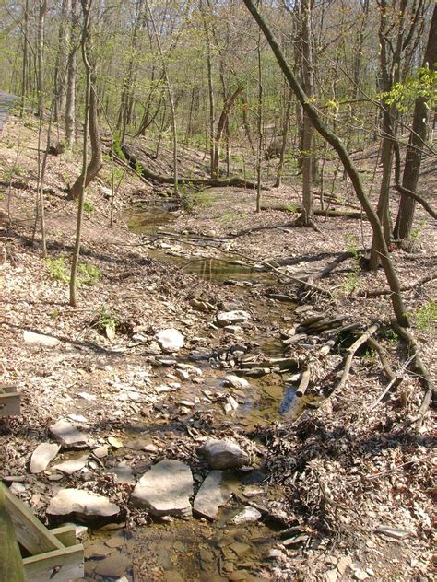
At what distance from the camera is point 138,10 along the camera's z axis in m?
18.7

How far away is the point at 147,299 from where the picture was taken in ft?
29.4

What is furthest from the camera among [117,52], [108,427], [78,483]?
[117,52]

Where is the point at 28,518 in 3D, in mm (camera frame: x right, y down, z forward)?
(-1166, 1397, 3127)

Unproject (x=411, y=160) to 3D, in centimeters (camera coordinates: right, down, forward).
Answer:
(398, -269, 1052)

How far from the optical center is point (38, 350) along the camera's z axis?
6.34 meters

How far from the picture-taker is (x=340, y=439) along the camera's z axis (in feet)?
16.5

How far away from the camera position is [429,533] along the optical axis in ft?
13.1

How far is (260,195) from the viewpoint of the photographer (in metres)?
17.9

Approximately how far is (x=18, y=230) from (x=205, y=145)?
70.3ft

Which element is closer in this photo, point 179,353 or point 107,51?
point 179,353

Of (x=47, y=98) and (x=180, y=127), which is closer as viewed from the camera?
(x=47, y=98)

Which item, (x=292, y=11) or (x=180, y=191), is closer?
(x=292, y=11)

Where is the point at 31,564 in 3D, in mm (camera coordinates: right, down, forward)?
(-1082, 1584, 2959)

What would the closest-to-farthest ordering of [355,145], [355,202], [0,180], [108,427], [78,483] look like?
[78,483]
[108,427]
[0,180]
[355,202]
[355,145]

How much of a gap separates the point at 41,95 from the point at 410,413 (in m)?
7.23

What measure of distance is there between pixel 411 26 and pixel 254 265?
225 inches

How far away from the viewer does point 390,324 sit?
24.5 ft

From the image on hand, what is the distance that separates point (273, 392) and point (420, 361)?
6.07 feet

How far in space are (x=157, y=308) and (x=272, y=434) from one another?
150 inches

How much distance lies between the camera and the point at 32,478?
14.4ft

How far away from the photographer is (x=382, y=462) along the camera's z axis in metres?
4.75

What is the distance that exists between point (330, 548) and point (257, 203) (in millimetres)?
13918
